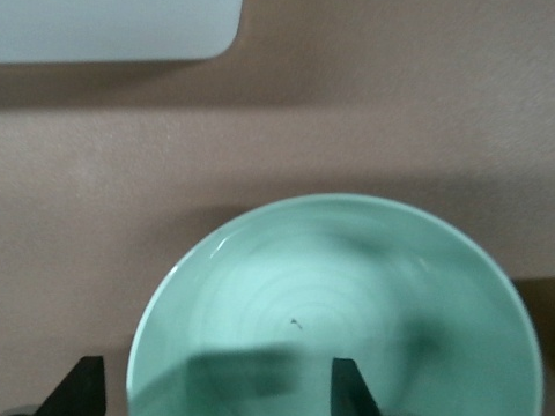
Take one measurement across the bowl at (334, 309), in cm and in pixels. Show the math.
Actual size ~ 11.8 cm
Edges: (126, 377), (524, 304)
Size in the image = sqrt((524 - 126)**2 + (377 - 304)**2) = 405 px
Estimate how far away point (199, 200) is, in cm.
16.8
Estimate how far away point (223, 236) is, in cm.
15.4
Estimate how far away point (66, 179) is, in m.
0.167
